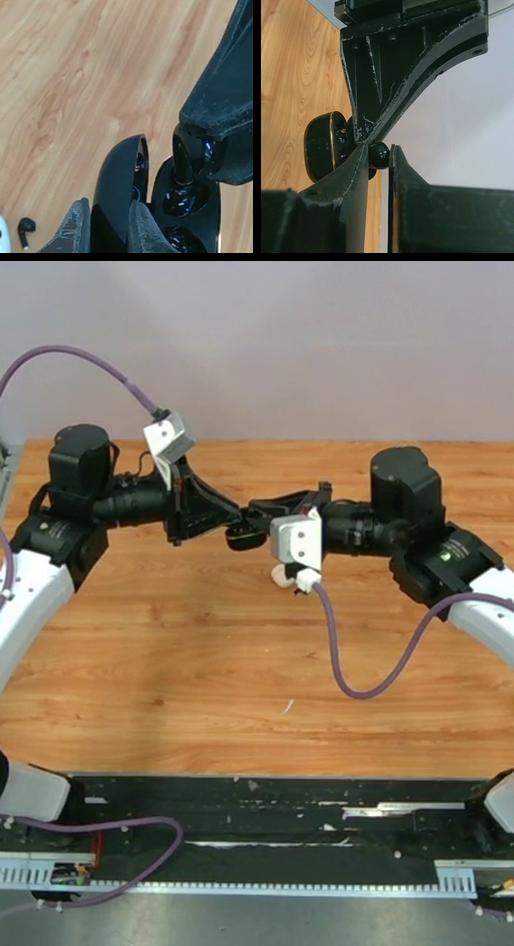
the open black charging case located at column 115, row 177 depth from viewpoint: 14.7cm
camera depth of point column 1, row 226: 44.2cm
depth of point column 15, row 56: 59.4cm
